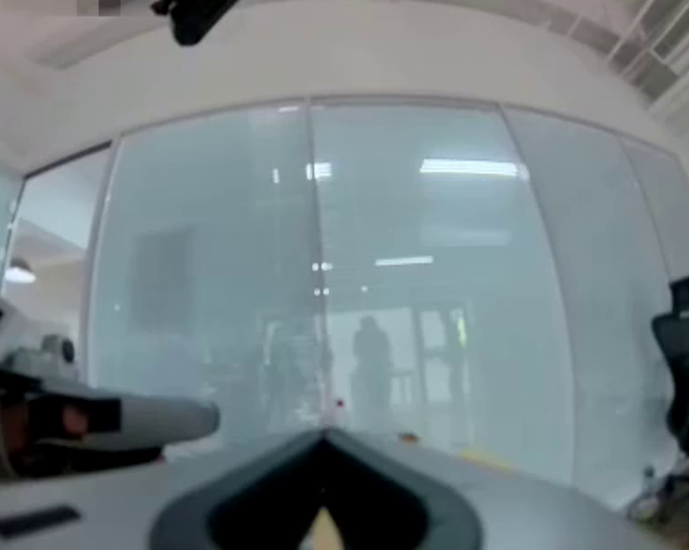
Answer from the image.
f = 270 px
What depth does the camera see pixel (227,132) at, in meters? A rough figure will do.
about 1.26 meters
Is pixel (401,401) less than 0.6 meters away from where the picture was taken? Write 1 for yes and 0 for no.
0
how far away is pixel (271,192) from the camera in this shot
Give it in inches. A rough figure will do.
about 46 inches
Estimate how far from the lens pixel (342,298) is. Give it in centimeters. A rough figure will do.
about 106 centimeters
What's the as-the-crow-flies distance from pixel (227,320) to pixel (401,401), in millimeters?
about 732 millimeters
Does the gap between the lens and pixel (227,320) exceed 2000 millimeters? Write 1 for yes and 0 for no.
0
